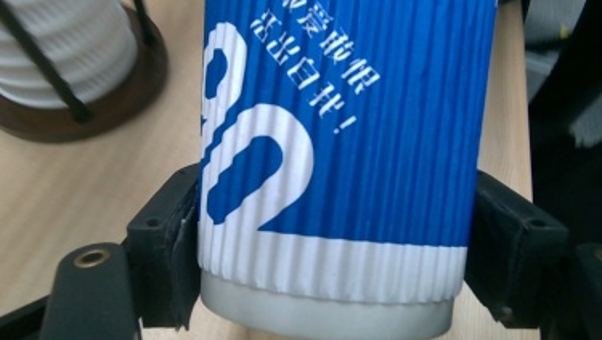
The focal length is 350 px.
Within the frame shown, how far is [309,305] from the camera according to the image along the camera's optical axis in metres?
0.058

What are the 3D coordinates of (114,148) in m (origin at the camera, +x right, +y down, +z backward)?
(-0.102, -0.012, -0.187)

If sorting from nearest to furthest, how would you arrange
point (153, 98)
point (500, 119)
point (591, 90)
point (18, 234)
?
point (18, 234) → point (153, 98) → point (500, 119) → point (591, 90)

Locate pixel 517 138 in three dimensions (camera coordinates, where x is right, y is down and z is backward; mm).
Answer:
(137, -20, -223)

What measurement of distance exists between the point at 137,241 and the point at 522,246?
0.070 m

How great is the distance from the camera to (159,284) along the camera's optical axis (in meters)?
0.066

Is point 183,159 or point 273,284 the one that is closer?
point 273,284

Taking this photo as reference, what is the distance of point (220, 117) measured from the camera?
2.44 inches

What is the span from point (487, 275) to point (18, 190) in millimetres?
205

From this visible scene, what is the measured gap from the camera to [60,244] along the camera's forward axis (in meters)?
0.160

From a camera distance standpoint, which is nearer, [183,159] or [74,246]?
[74,246]

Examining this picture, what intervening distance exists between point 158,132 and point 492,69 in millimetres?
232

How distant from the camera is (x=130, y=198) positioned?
175 millimetres

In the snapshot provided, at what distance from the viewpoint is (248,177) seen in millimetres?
59

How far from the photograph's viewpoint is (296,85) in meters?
0.056

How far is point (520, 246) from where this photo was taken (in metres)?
0.063

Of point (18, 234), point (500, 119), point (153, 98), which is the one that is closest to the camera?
point (18, 234)

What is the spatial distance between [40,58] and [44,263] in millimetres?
92

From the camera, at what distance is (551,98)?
1.381 ft

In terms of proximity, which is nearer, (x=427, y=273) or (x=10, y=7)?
(x=427, y=273)

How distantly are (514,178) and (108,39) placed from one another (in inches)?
9.38

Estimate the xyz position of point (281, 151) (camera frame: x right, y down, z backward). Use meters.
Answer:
(-0.003, -0.003, -0.057)

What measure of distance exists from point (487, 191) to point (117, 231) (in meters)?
0.160
